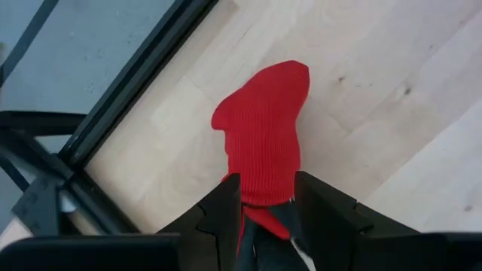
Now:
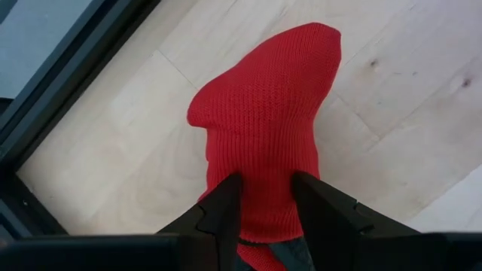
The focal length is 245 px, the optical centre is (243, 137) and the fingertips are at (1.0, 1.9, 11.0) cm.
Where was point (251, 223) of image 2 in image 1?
[254, 190]
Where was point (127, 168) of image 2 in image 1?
[165, 162]
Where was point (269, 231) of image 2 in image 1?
[267, 197]
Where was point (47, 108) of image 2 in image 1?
[108, 120]
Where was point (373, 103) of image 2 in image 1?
[342, 107]
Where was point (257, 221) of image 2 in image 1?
[259, 189]
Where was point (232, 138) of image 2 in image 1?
[241, 135]
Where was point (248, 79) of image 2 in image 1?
[251, 98]
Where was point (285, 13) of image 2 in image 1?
[278, 44]
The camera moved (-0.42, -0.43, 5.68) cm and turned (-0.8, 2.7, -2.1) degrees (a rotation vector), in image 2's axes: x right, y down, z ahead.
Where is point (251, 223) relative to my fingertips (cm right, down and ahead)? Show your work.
Same point in image 1: (254, 190)
Lens distortion: small
Without the rotation = (254, 190) rotated by (0.8, -2.7, 2.1) degrees = (241, 187)
Disparity in y = 187 - 223 = -36 px
Pixels from centre = 187 - 137 = 50 px
Depth = (focal length * move down - pixels from centre * move ahead) / disparity = (245 * (-0.43) - 50 * 5.68) / (-36) = (-105.35 - 284) / (-36) = -389.35 / (-36) = 10.8 cm
Right of the camera = (x - centre x) * depth / focal length = (251 - 243) * 10.8 / 245 = 0.4 cm
Down from the camera = (y - centre y) * depth / focal length = (223 - 137) * 10.8 / 245 = 3.8 cm
From the fingertips = (right, down, depth) - fingertips = (0.4, 3.8, 10.8) - (1.0, 1.9, 11.0) = (-0.6, 1.9, -0.2) cm
Between the fingers? maybe
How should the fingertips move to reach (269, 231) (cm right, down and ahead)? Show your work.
Same point in image 1: (267, 197)
Lens distortion: small
Without the rotation = (267, 197) rotated by (0.8, -2.7, 2.1) degrees = (253, 194)
Disparity in y = 194 - 231 = -37 px
Pixels from centre = 194 - 137 = 57 px
Depth = (focal length * move down - pixels from centre * move ahead) / disparity = (245 * (-0.43) - 57 * 5.68) / (-37) = (-105.35 - 323.76) / (-37) = -429.11 / (-37) = 11.6 cm
Right of the camera = (x - centre x) * depth / focal length = (269 - 243) * 11.6 / 245 = 1.2 cm
Down from the camera = (y - centre y) * depth / focal length = (231 - 137) * 11.6 / 245 = 4.5 cm
From the fingertips = (right, down, depth) - fingertips = (1.2, 4.5, 11.6) - (1.0, 1.9, 11.0) = (0.2, 2.6, 0.6) cm
Between the fingers? no
